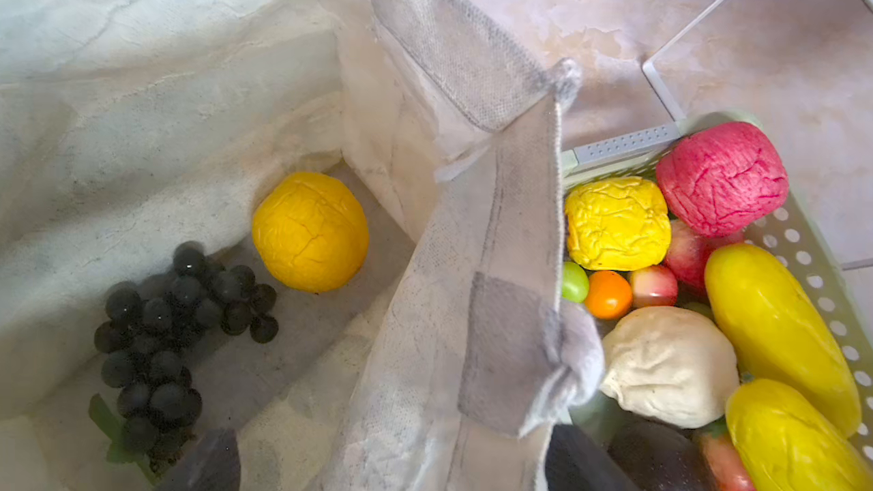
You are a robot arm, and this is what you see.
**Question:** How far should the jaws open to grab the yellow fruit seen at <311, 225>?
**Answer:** 7.2 centimetres

